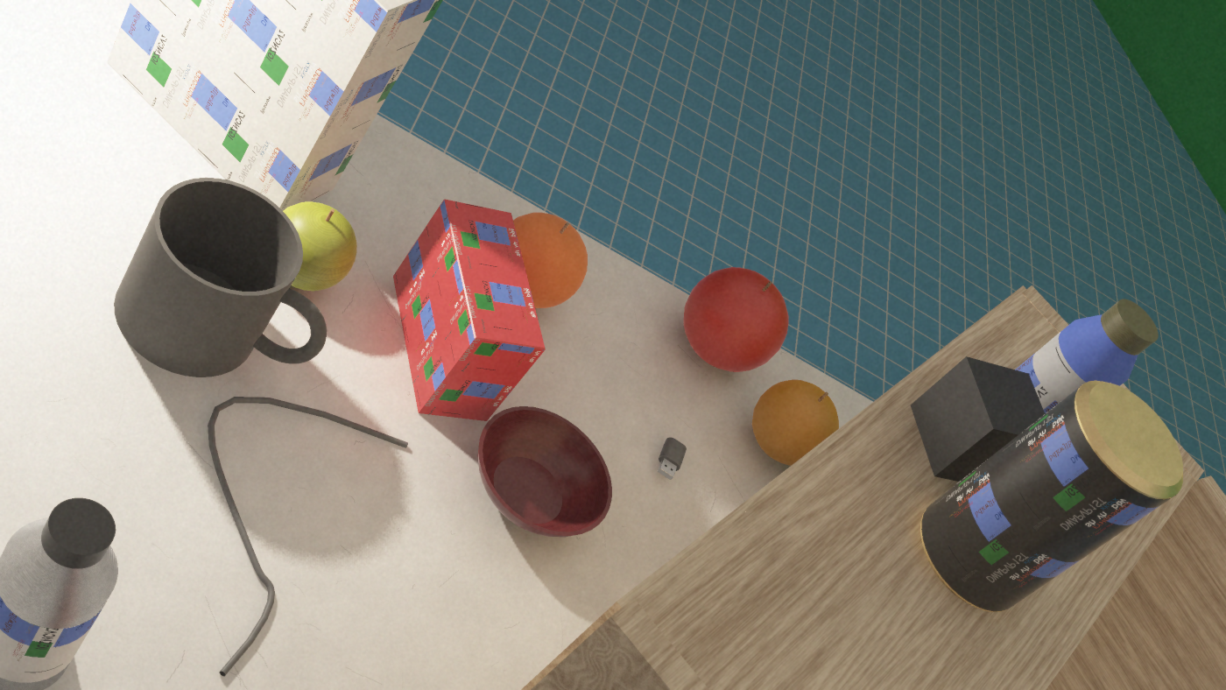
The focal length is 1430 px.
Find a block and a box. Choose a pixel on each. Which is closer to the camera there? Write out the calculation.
Block: at (974, 415), depth: about 76.6 cm
Box: at (467, 312), depth: about 92.7 cm
Comparison: 76.6 < 92.7
Closer: block
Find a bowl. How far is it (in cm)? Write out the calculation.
Pixel: (544, 472)
Edge pixels: (479, 471), (608, 471)
Apparent size = 608 - 479 = 129 px
Physical size: about 9.1 cm
Depth = focal length * physical size / apparent size = 1430 * 9.1 / 129 = 100.9 cm
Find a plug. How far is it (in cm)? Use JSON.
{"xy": [671, 457], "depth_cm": 105.8}
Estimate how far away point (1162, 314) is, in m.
3.065
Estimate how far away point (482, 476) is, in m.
0.928
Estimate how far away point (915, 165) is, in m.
2.890
